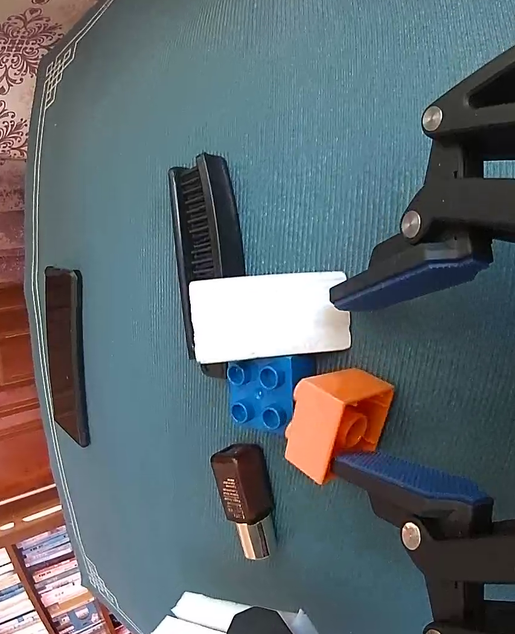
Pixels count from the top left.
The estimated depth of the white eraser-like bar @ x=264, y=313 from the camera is 13.0 centimetres.
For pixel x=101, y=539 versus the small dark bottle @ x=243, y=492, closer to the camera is the small dark bottle @ x=243, y=492.
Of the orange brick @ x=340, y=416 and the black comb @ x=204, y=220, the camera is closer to the orange brick.
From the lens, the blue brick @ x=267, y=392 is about 13.9 centimetres away.
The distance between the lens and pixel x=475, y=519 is 5.6 centimetres.
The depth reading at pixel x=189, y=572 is 22.5 centimetres.
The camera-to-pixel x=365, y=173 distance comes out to 12.4 centimetres.
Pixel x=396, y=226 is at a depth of 11.9 centimetres.
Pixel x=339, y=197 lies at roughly 13.2 centimetres from the camera.
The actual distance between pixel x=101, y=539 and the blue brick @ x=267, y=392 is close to 34.7 centimetres.
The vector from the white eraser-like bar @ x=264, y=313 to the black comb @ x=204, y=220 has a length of 5.5 centimetres.
